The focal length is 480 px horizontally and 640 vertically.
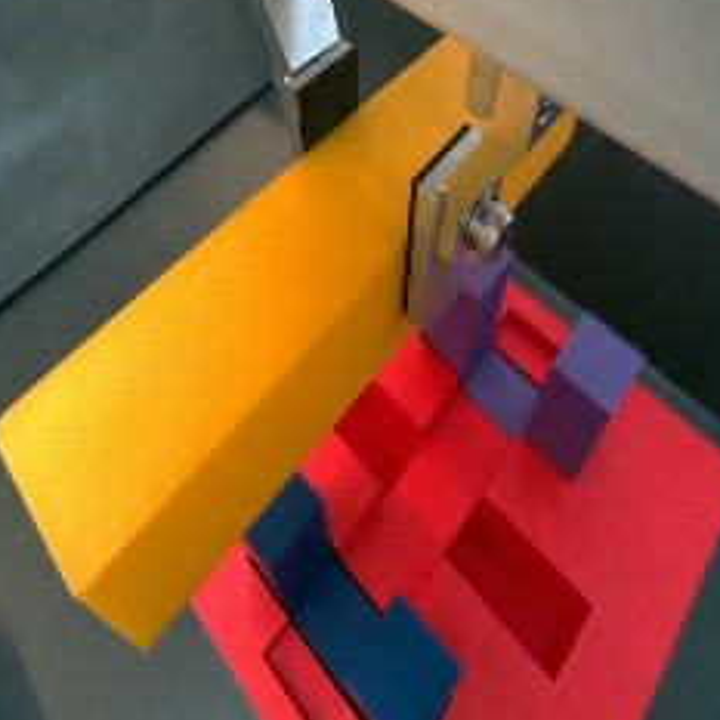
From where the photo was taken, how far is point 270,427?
106mm

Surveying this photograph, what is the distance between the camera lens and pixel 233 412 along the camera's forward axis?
0.10 meters

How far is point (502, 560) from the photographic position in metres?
0.28

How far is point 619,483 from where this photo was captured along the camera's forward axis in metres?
0.25

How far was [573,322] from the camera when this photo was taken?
1.161 feet

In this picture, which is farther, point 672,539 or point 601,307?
point 601,307

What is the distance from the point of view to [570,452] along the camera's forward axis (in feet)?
0.79

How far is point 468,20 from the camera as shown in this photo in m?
0.07

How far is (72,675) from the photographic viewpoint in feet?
0.89

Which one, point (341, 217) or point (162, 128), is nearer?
point (341, 217)

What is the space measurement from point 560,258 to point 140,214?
34.8 cm

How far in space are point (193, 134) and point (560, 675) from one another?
428 millimetres

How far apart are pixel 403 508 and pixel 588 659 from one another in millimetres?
99

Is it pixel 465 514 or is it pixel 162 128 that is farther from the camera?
pixel 162 128

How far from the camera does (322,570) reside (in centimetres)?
24.3

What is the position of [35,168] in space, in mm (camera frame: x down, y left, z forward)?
(-118, 267, 385)

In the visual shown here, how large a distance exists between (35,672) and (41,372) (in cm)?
16.0

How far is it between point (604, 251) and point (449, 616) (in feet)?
0.70

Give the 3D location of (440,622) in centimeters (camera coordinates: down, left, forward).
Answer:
(9.3, -3.8, 22.8)

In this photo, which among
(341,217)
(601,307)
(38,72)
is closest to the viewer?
(341,217)

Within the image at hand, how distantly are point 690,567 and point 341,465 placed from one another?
0.17 metres

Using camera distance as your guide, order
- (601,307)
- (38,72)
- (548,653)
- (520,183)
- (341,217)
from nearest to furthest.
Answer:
(341,217) → (520,183) → (548,653) → (601,307) → (38,72)

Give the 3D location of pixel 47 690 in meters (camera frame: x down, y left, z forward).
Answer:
(0.141, 0.177, 0.269)
